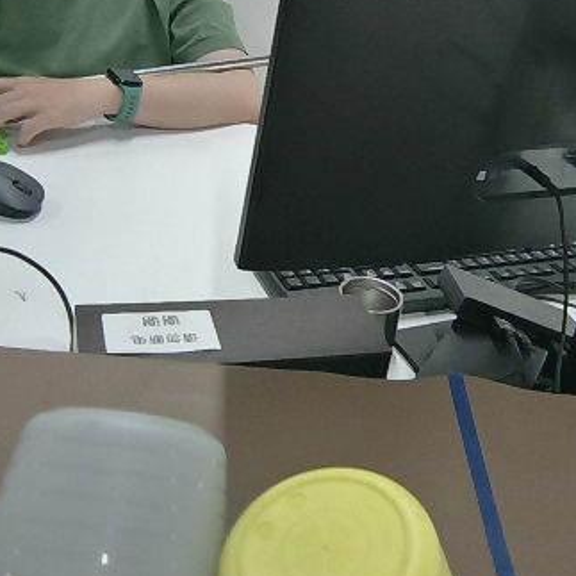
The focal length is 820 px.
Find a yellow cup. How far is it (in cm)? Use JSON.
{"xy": [337, 550], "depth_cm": 20.6}
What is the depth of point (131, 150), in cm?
103.0
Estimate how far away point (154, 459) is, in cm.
21.5
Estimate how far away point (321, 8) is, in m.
0.481
